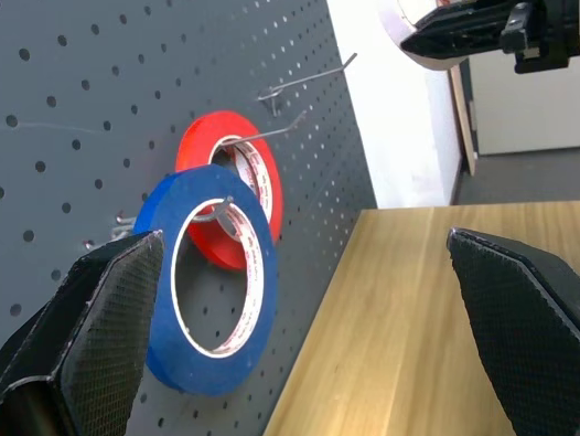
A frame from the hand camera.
(1) is the spot at pixel 334,146 closer than 130 cm to the camera
(yes/no)
Solution: yes
(2) Tell me whether the spot at pixel 127,55 is closer to the camera than the spot at pixel 568,342. (yes/no)
Solution: no
(3) depth of the spot at pixel 249,127
Answer in cm.
Solution: 32.9 cm
(4) depth check: the spot at pixel 404,32 vs the spot at pixel 86,261, which is farther
Solution: the spot at pixel 404,32
(5) Are the camera and the spot at pixel 229,198 separated by more than 40 cm? (yes/no)
Solution: no
(6) Distance from the spot at pixel 404,32 to the spot at pixel 334,146 in cm?
Solution: 23.3 cm
